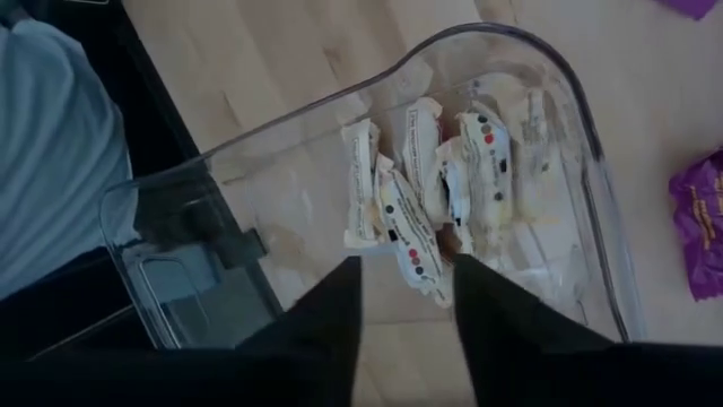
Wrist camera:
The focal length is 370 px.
Looking through the camera, the surface at (277, 282) is about 32 centimetres away.
Measured in 3D, the distance from the surface at (277, 282) to the surface at (328, 315) is 26 centimetres.
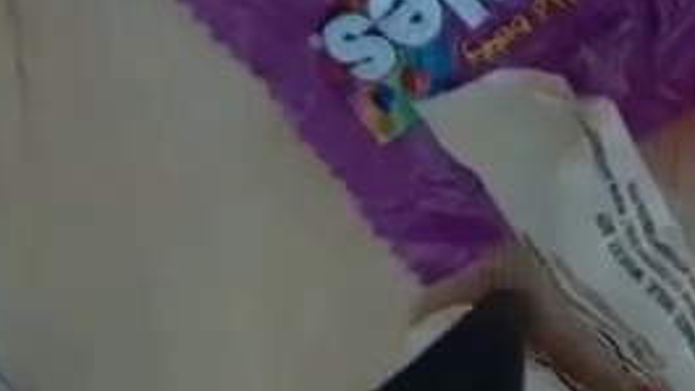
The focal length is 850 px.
Looking through the camera, the surface at (609, 303) is about 12 centimetres away.
Measured in 3D, the distance from the surface at (24, 310) to the surface at (478, 103) is 9 centimetres.
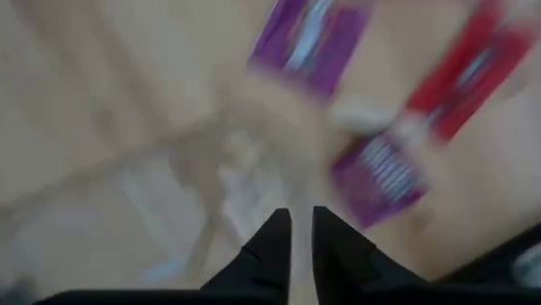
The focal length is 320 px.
Looking through the camera, the surface at (140, 75) is about 25 centimetres away.
Measured in 3D, the distance from the surface at (140, 75) to the surface at (208, 1) is 8 centimetres.
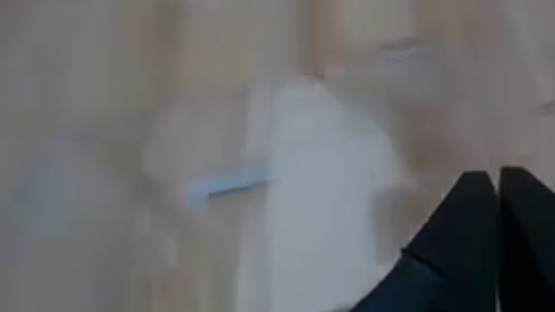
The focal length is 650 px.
Looking through the camera, the surface at (219, 108) is about 35 centimetres away.
Measured in 3D, the distance from the surface at (365, 213) to the surface at (357, 80) is 8 centimetres.
